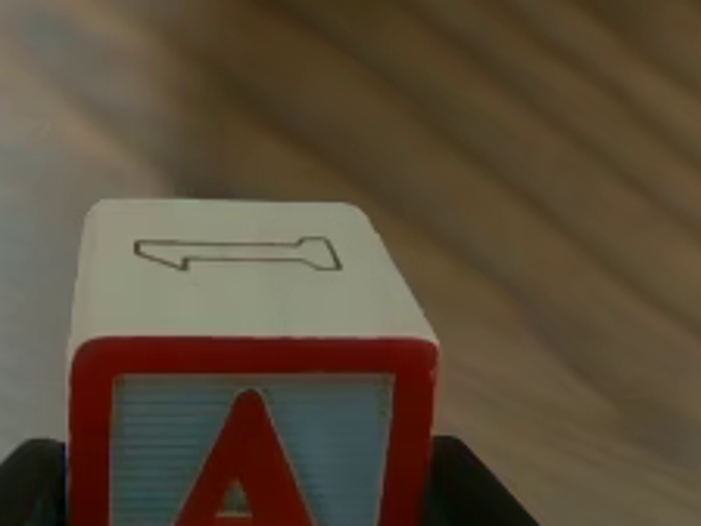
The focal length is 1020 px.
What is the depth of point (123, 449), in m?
0.081
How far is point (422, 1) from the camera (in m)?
0.170
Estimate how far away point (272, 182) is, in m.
0.171
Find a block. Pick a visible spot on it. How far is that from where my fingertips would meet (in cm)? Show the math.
Where the fingertips would meet: at (222, 490), depth ~ 9.5 cm
Block: at (257, 347), depth ~ 8.0 cm
Ahead = object depth - fingertip depth = 8.0 - 9.5 = -1.5 cm
Right of the fingertips ~ 0.3 cm
Down from the fingertips ~ -1.7 cm
Total distance = sqrt(ahead**2 + right**2 + down**2) = sqrt((-1.5)**2 + 0.3**2 + (-1.7)**2) = 2.3 cm
